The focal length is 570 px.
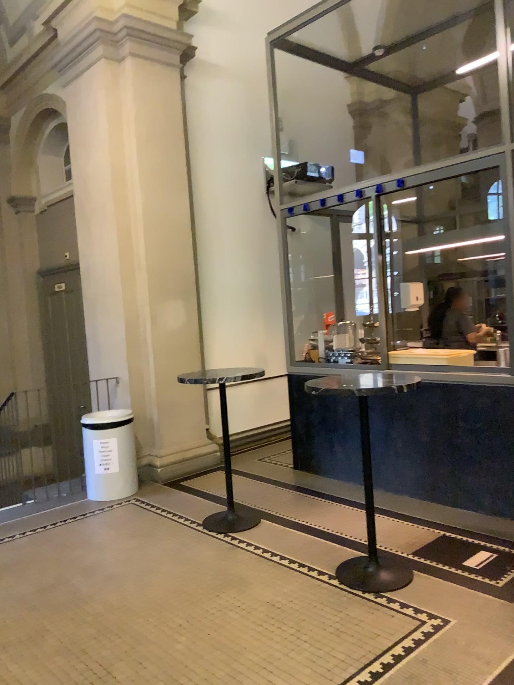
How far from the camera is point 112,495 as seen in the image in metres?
4.76

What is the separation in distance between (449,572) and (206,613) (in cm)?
136

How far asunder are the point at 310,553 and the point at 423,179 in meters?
2.73

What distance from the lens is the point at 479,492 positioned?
4.05 m

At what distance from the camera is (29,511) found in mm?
4598

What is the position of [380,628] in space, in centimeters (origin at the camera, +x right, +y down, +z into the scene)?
(59, 138, 269)

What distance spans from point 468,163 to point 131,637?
11.8ft

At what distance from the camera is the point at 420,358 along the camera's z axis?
4492 mm

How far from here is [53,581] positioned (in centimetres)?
341

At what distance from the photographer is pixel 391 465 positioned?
4629mm

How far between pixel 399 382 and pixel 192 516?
1.90m

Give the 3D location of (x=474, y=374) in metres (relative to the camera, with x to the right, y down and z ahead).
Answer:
(1.55, 0.28, 4.07)

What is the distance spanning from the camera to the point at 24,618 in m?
3.01

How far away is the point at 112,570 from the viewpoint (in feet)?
11.5

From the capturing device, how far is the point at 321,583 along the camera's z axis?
315 centimetres

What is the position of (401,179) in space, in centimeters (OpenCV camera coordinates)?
(111, -119, 435)

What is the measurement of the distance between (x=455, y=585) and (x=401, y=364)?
1.85m

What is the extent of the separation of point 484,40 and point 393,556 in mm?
3747
